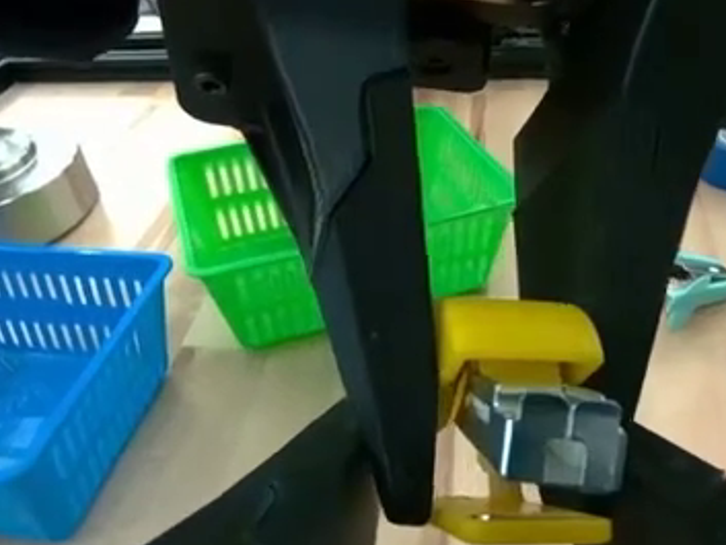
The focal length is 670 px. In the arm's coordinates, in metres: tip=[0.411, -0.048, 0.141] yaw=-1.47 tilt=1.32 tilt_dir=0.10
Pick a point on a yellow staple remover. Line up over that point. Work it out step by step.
Yellow staple remover: at (523, 420)
Going straight down, the gripper lands: below the picture
Error right in the picture ≈ 0.002 m
Error up in the picture ≈ -0.028 m, ignoring height (the point only appears above the landing spot because of the viewpoint)
Picture right, in the arm's axes = (cos(yaw), sin(yaw)) = (cos(-1.47), sin(-1.47)) = (0.101, -0.995)
Picture up, in the arm's axes = (-sin(yaw), cos(yaw)) = (0.995, 0.101)
Move = error right · picture right + error up · picture up = 0.002 · (0.101, -0.995) + (-0.028) · (0.995, 0.101) = (-0.028, -0.005) m
Target = tip + move = (0.411, -0.048) + (-0.028, -0.005) = (0.383, -0.053) m
Distance to move = √((-0.028)² + (-0.005)²) = 0.028 m
Lined up to begin with (within 0.02 m)? 0.028 ≥ 0.02, so no
